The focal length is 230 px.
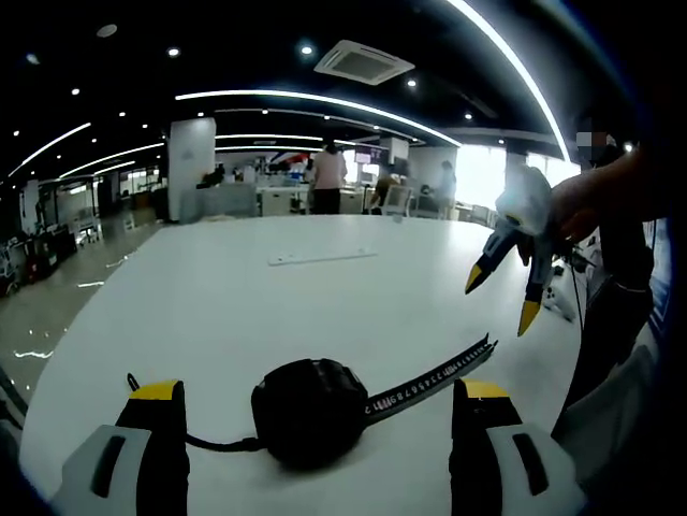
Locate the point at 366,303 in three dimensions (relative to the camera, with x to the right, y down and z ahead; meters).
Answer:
(0.061, 0.054, 0.390)

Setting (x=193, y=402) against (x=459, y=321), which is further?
(x=459, y=321)

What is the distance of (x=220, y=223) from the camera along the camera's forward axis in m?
0.933

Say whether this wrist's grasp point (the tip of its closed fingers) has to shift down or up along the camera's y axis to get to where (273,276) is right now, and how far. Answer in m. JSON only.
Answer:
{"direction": "up", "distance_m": 0.049}

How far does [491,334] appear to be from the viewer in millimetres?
307

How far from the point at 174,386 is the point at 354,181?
4107mm

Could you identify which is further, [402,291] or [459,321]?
[402,291]

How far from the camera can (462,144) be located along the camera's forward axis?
14.338ft

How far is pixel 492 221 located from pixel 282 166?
506.7 cm

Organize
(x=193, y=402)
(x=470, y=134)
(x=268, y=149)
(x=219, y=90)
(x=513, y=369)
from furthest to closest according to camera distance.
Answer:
(x=268, y=149)
(x=470, y=134)
(x=219, y=90)
(x=513, y=369)
(x=193, y=402)

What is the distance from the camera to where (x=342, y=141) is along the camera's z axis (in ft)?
18.280

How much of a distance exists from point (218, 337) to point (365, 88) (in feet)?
14.797

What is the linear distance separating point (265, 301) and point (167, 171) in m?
5.691

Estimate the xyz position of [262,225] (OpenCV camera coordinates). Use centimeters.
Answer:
(-28.2, -19.3, 89.7)

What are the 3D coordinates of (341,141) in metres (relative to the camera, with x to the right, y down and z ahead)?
(0.298, -3.611, 5.571)

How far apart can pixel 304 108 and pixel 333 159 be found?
2716 millimetres

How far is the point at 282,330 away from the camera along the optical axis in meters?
0.306

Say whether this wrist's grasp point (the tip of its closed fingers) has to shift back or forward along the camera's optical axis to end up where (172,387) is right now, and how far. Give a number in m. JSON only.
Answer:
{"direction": "back", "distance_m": 0.039}

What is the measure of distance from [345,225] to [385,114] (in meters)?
4.243

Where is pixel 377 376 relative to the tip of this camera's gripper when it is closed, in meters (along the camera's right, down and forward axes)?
(0.049, 0.061, 0.124)

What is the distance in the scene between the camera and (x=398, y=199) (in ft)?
9.832

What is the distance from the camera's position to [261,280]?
444 millimetres

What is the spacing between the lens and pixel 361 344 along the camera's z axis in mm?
291

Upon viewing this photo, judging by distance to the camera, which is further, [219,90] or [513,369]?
[219,90]

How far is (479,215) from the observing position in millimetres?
4173

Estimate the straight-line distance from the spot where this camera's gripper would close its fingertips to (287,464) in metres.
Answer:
0.110

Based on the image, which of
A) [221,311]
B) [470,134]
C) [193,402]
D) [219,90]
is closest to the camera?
[193,402]
